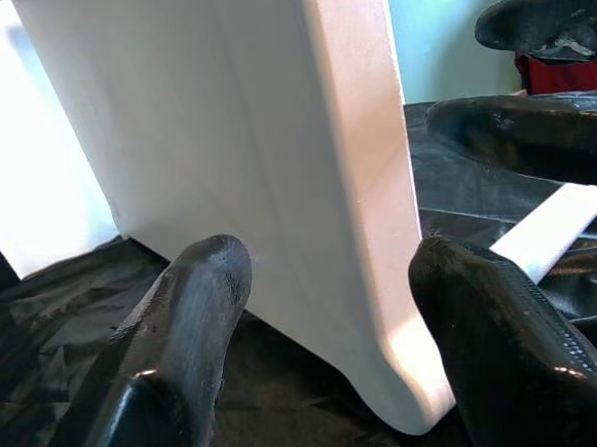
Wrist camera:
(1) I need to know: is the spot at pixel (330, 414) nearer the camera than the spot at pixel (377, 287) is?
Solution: no
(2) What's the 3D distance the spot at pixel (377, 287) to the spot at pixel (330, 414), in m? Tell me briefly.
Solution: Approximately 0.086 metres.
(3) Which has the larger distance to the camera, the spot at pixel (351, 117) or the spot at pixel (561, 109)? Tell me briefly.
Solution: The spot at pixel (351, 117) is the more distant one.
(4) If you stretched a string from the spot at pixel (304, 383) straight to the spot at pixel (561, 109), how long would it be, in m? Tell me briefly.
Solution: The distance is about 0.192 metres.
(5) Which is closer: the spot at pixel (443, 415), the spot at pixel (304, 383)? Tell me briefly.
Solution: Looks like the spot at pixel (443, 415).
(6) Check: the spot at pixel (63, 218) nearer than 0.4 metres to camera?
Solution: no
